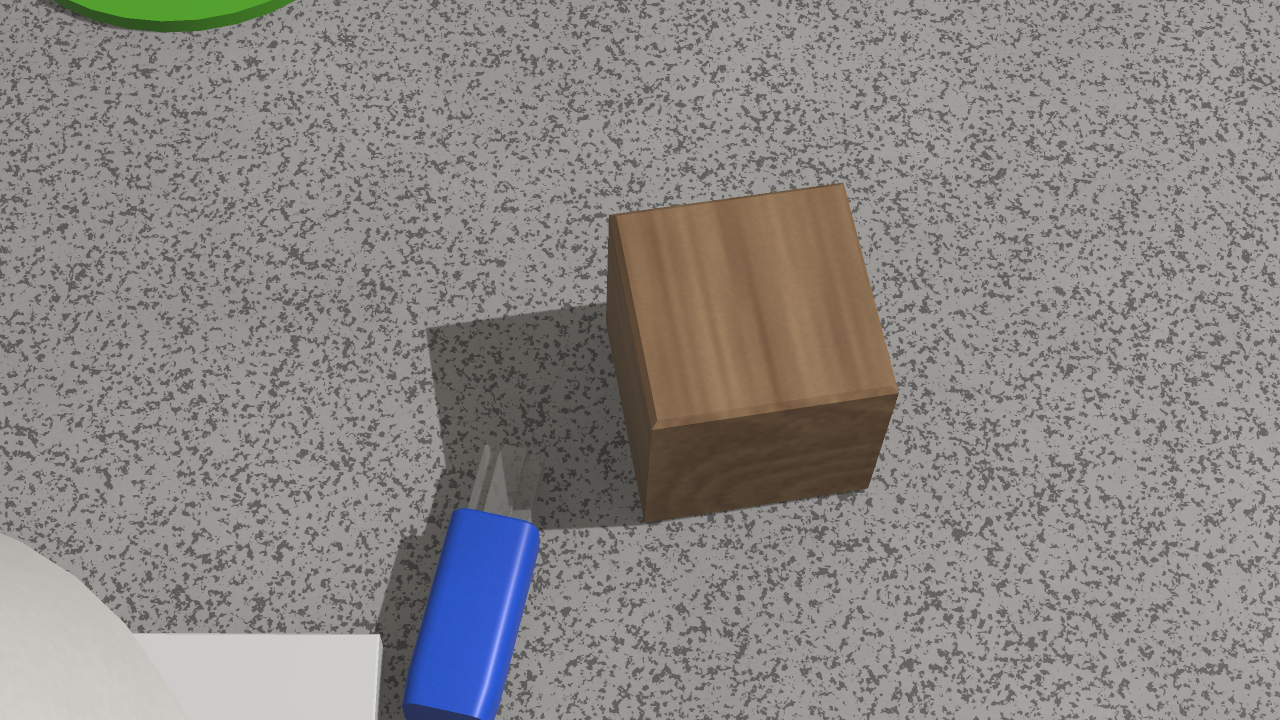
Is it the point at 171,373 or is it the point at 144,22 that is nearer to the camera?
the point at 171,373

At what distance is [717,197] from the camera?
42.2 centimetres

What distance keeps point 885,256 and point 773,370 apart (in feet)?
0.237

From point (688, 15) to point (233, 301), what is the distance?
0.390 feet

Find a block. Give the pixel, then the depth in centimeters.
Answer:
[746,351], 35.5 centimeters

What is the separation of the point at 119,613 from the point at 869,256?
16.6 cm

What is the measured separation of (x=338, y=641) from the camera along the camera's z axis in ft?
1.191

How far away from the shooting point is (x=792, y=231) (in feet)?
1.203

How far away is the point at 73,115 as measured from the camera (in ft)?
1.399

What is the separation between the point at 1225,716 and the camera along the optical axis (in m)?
0.373

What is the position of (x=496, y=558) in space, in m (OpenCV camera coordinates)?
(-0.026, 0.036, 0.368)

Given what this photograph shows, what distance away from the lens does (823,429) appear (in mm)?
362

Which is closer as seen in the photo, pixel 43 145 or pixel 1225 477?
pixel 1225 477

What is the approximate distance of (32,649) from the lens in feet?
0.528

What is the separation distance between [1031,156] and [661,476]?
12.0 cm

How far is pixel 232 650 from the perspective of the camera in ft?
1.187

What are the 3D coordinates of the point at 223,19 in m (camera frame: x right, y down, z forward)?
(-0.091, -0.074, 0.436)

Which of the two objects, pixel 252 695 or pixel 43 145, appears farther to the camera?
pixel 43 145
